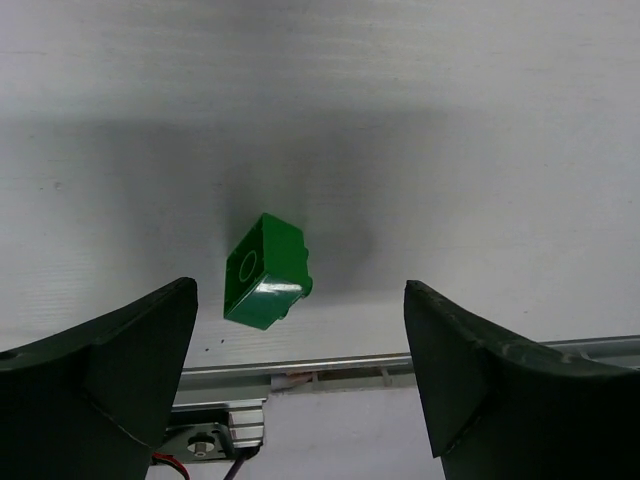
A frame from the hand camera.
### Find the distance between the dark green lego at x=266, y=272 and the point at x=154, y=421.
A: 4 inches B: 2 inches
B

### Find the distance between the point at x=469, y=126 and the point at x=291, y=348.
A: 6 inches B: 11 inches C: 33 inches D: 19 inches
A

### Find the distance between the point at x=99, y=360 and the point at x=146, y=277.
A: 3 inches B: 4 inches
B

### Find the distance between the point at x=586, y=353 and the point at x=94, y=296.
A: 12 inches B: 22 inches
A

### Does the point at x=146, y=277 lie farther from the camera than the point at x=99, y=360?
A: Yes B: No
A

### I need to know if the dark green lego at x=266, y=272 is closer than 11 inches to the camera.
A: No B: Yes
B

### The point at x=94, y=296 is less than 2.8 inches from camera, true?
A: Yes B: No
B

### For the point at x=291, y=348 and the point at x=154, y=421, which is farther from the camera?
A: the point at x=291, y=348 B: the point at x=154, y=421
A

